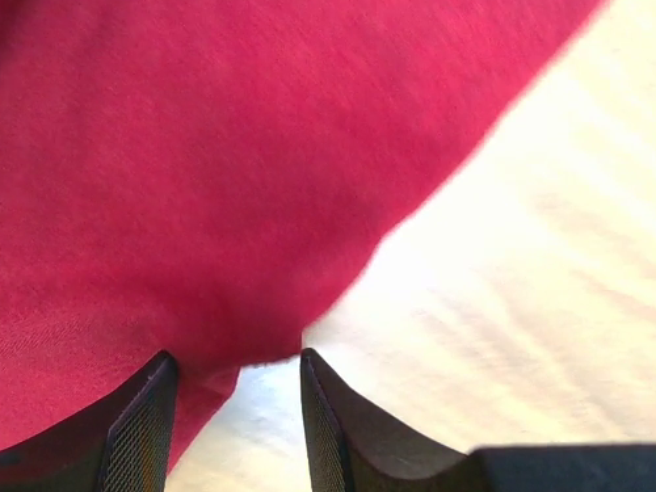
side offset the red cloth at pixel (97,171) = Left by 1.3 in.
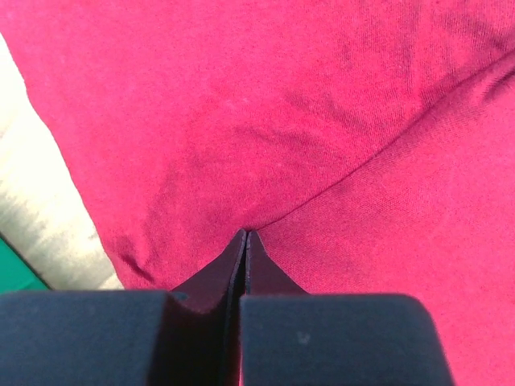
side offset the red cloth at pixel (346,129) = Right by 1.7 in.
